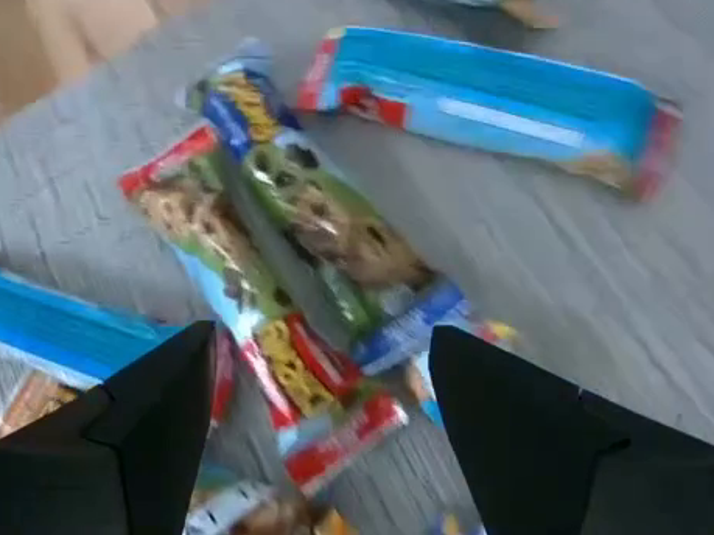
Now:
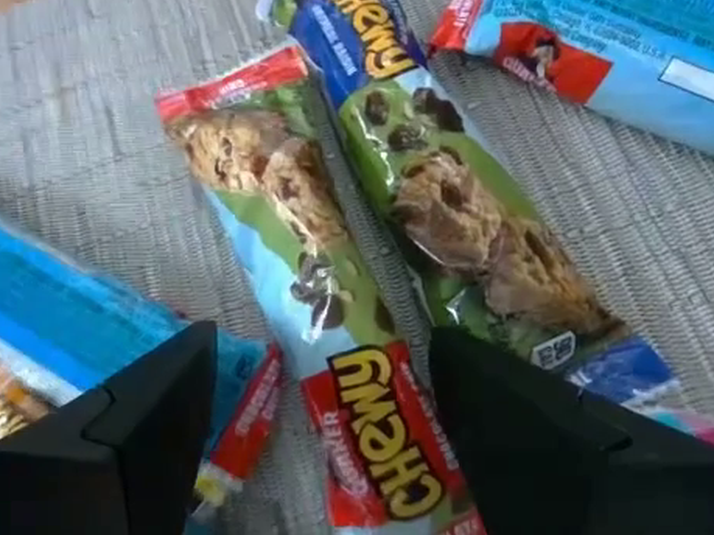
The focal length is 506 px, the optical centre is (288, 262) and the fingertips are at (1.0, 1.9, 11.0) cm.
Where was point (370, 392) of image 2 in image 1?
[279, 346]
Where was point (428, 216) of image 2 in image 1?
[307, 228]
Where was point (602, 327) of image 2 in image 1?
[426, 278]
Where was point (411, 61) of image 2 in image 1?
[281, 126]
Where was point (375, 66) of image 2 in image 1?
[258, 133]
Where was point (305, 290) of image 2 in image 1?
[230, 290]
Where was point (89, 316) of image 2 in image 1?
[101, 333]
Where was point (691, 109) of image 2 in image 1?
[462, 126]
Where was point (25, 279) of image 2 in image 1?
[53, 317]
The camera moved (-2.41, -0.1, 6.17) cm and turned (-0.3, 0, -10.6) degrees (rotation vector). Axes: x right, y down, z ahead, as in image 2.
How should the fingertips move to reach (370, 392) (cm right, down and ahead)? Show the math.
Same point in image 1: (279, 346)
Lens distortion: small
Corrected for the turn = (279, 346) rotated by (0.3, 0, 10.6) degrees = (264, 340)
Disparity in x = 264 - 370 = -106 px
Pixels from centre = 264 - 288 = -24 px
Depth = (focal length * move right - pixels from centre * move ahead) / disparity = (506 * (-2.41) - (-24) * 6.17) / (-106) = (-1219.46 - (-148.08)) / (-106) = -1071.38 / (-106) = 10.1 cm
Right of the camera = (x - centre x) * depth / focal length = (370 - 288) * 10.1 / 506 = 1.6 cm
Down from the camera = (y - centre y) * depth / focal length = (392 - 262) * 10.1 / 506 = 2.6 cm
From the fingertips = (right, down, depth) - fingertips = (1.6, 2.6, 10.1) - (1.0, 1.9, 11.0) = (0.6, 0.7, -0.9) cm
Between the fingers? yes
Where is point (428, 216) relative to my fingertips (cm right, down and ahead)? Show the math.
Same point in image 1: (307, 228)
Lens distortion: small
Corrected for the turn = (307, 228) rotated by (0.3, 0, 10.6) degrees = (313, 229)
Disparity in x = 313 - 428 = -115 px
Pixels from centre = 313 - 288 = 25 px
Depth = (focal length * move right - pixels from centre * move ahead) / disparity = (506 * (-2.41) - 25 * 6.17) / (-115) = (-1219.46 - 154.25) / (-115) = -1373.71 / (-115) = 11.9 cm
Right of the camera = (x - centre x) * depth / focal length = (428 - 288) * 11.9 / 506 = 3.3 cm
Down from the camera = (y - centre y) * depth / focal length = (216 - 262) * 11.9 / 506 = -1.1 cm
From the fingertips = (right, down, depth) - fingertips = (3.3, -1.1, 11.9) - (1.0, 1.9, 11.0) = (2.3, -3.0, 0.9) cm
Between the fingers? no
